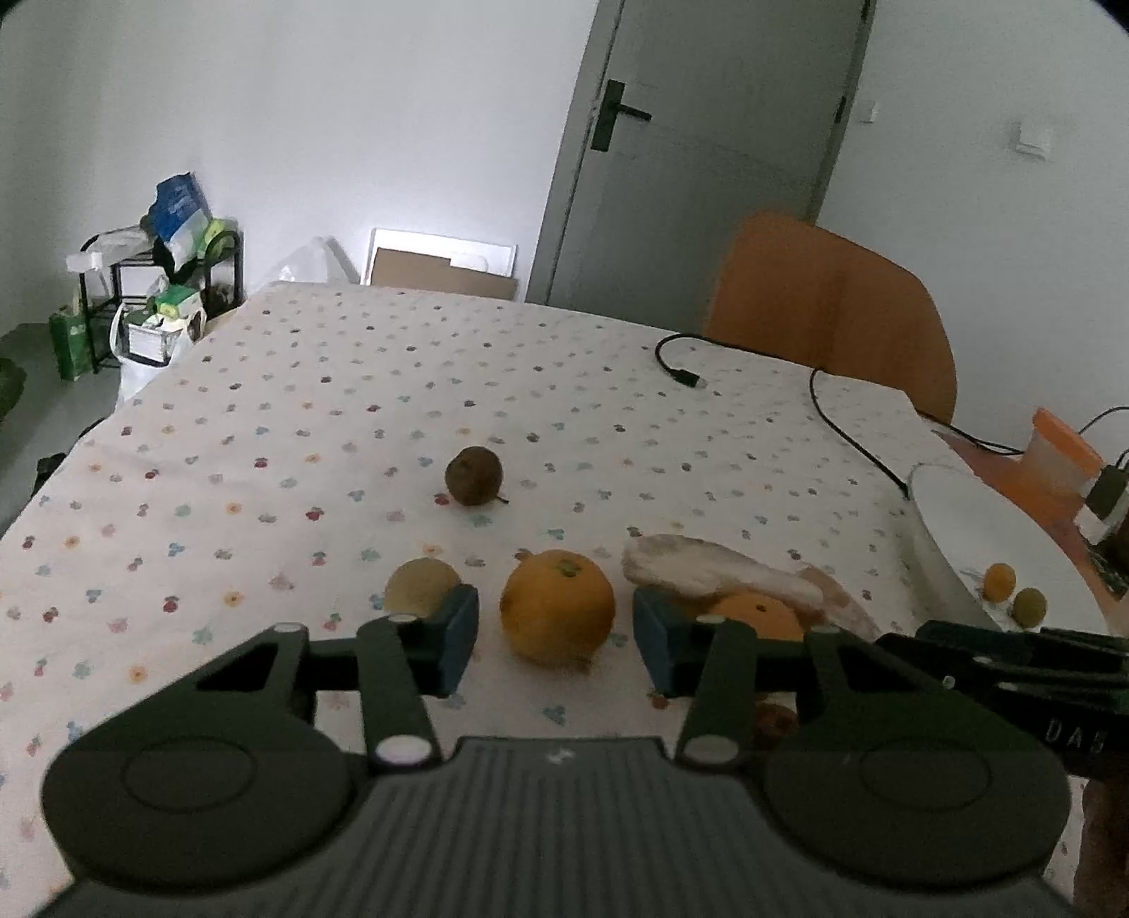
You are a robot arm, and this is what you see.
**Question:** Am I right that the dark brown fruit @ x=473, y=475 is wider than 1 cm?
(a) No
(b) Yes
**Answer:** (b) Yes

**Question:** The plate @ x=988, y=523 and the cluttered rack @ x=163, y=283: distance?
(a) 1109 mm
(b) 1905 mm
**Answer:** (b) 1905 mm

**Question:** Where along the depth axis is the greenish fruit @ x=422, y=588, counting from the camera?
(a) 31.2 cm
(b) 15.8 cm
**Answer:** (b) 15.8 cm

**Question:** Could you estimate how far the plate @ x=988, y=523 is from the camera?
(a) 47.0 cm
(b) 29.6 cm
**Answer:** (b) 29.6 cm

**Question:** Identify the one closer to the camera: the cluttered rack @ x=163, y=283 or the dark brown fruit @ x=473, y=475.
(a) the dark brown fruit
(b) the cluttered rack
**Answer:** (a) the dark brown fruit

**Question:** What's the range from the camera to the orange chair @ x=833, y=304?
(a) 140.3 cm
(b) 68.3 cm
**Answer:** (b) 68.3 cm

